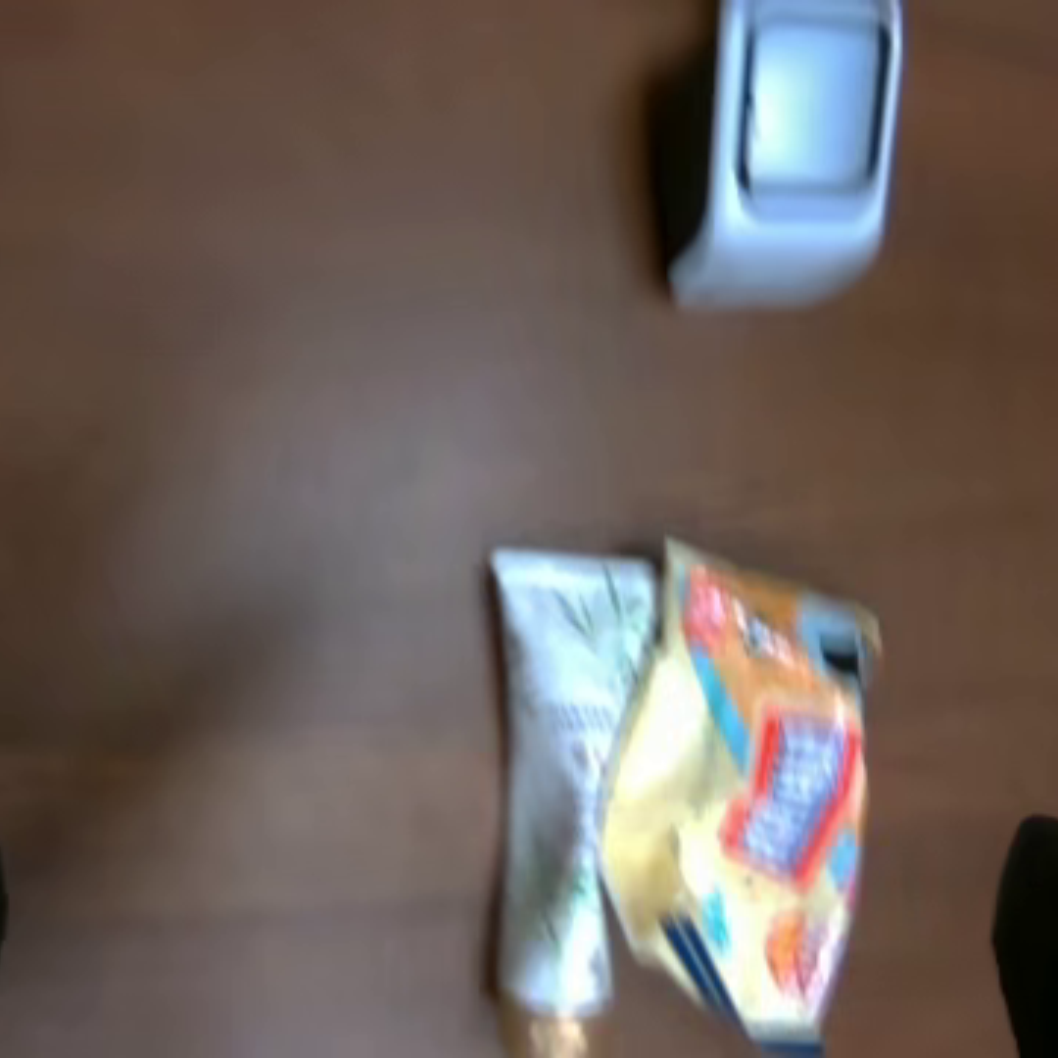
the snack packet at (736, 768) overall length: 18.9cm
